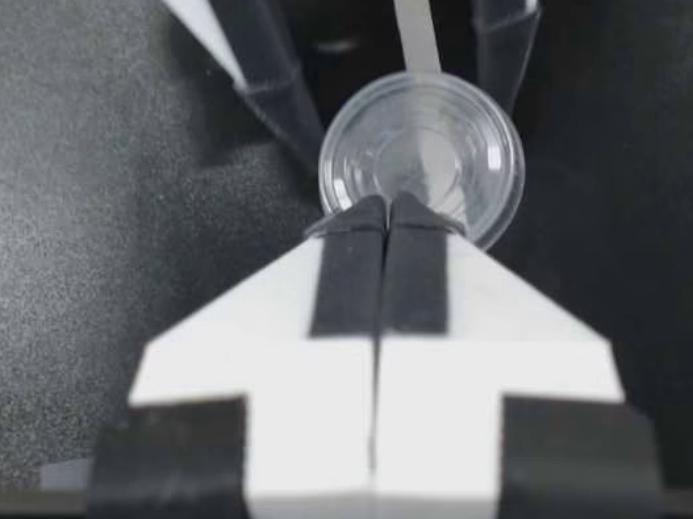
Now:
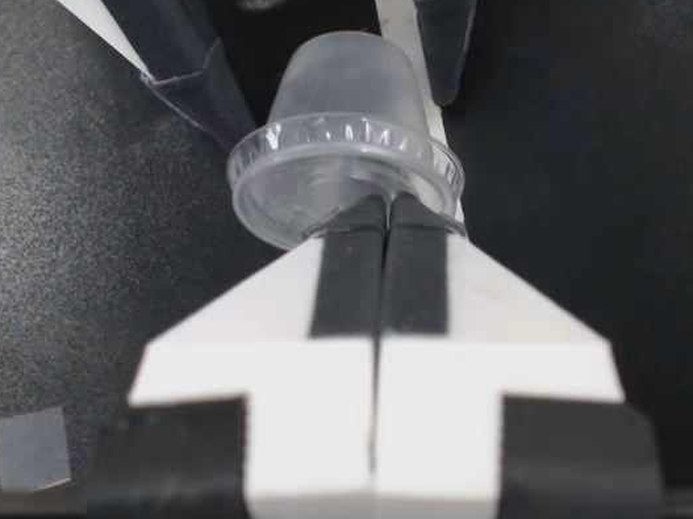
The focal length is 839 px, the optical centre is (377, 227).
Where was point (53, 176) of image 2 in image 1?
[112, 244]
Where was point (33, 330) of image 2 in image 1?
[84, 383]
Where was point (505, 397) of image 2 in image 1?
on the gripper
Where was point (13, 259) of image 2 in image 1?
[70, 316]
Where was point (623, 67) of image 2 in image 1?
[629, 185]
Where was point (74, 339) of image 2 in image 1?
[122, 394]
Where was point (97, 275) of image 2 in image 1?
[148, 336]
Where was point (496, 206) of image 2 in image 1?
hidden
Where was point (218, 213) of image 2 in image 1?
hidden
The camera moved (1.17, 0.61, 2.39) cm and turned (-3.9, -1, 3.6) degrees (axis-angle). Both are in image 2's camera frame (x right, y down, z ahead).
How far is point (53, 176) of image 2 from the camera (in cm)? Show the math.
Match in image 1: (112, 244)
Lens distortion: small
Without the rotation = (112, 244) rotated by (3.9, 1, -3.6) degrees = (128, 203)
Disparity in x = 128 - 53 = 75 px
Pixels from centre = 128 - 377 = -249 px
Depth = (focal length * move right - pixels from centre * move ahead) / disparity = (839 * 1.17 - (-249) * 2.39) / 75 = (981.63 - (-595.11)) / 75 = 1576.74 / 75 = 21.0 cm
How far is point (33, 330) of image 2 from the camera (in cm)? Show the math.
Match in image 1: (84, 383)
Lens distortion: small
Without the rotation = (84, 383) rotated by (3.9, 1, -3.6) degrees = (112, 341)
Disparity in x = 112 - 33 = 79 px
Pixels from centre = 112 - 377 = -265 px
Depth = (focal length * move right - pixels from centre * move ahead) / disparity = (839 * 1.17 - (-265) * 2.39) / 79 = (981.63 - (-633.35)) / 79 = 1614.98 / 79 = 20.4 cm
